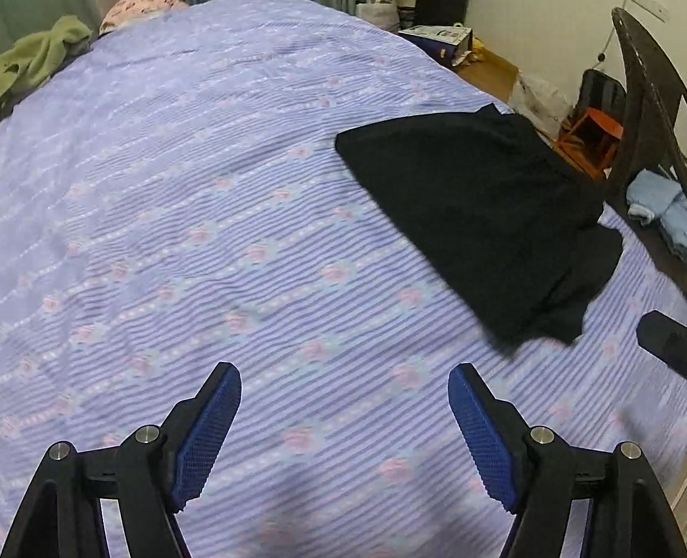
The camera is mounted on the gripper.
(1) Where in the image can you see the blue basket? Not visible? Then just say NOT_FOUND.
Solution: NOT_FOUND
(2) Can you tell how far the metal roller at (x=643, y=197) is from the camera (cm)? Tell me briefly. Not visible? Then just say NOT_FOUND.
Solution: NOT_FOUND
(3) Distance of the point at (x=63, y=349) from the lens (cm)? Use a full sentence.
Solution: The picture puts the point at (x=63, y=349) at a depth of 21.7 cm.
